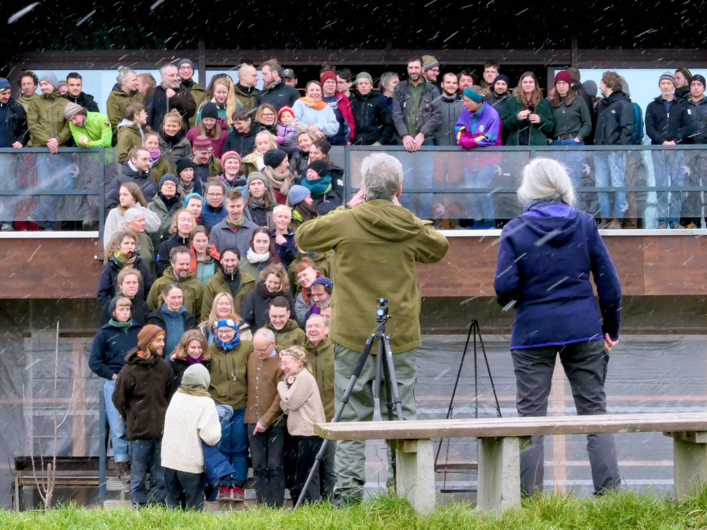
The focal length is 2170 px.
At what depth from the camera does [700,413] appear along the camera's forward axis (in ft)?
36.8

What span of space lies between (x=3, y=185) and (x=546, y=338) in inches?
504

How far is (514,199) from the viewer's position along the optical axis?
23.1 m

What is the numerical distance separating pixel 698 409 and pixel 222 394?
912 cm

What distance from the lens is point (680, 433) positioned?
10635 mm

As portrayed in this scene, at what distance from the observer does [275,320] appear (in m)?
18.0

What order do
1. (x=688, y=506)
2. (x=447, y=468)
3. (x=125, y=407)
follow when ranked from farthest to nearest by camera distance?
(x=447, y=468) > (x=125, y=407) > (x=688, y=506)

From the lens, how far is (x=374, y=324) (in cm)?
1151

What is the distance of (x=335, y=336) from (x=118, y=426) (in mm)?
8016

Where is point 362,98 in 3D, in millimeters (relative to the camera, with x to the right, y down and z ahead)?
(105, -1878, 24378)

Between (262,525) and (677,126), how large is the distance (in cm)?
1469

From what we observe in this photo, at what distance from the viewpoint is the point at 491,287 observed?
23.2 metres

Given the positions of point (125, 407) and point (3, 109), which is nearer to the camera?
point (125, 407)

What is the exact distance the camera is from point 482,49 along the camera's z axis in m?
31.8

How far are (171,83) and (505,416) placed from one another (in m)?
5.72

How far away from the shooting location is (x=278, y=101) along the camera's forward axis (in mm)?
23789

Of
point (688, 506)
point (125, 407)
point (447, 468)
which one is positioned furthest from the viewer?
point (447, 468)

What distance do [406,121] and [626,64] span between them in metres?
8.92

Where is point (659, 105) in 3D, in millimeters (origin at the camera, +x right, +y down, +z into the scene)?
(3416, -1776, 24195)

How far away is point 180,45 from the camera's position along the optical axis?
31.3 meters

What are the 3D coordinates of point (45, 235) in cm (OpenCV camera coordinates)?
(-326, -32, 2290)

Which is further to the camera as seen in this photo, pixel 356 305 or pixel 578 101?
pixel 578 101

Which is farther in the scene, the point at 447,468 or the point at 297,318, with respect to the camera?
the point at 447,468
